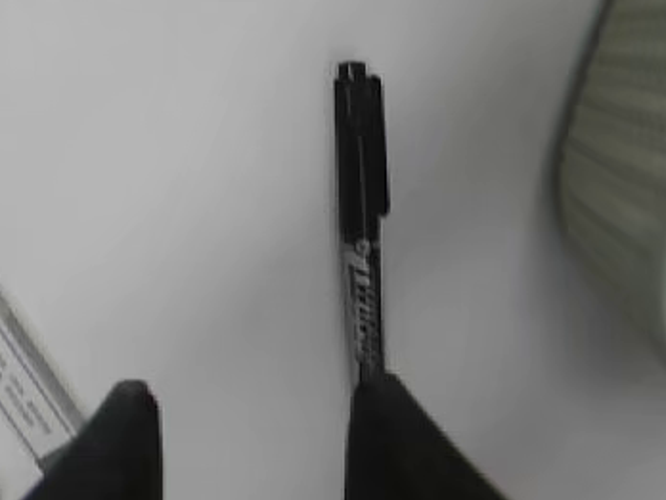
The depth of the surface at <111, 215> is 261 mm.
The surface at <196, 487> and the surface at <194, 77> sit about 123 mm from each other.
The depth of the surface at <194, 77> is 255 mm.
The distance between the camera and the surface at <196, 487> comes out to 284 mm.
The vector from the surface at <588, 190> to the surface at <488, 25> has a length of 55 mm.
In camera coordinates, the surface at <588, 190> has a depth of 243 mm.
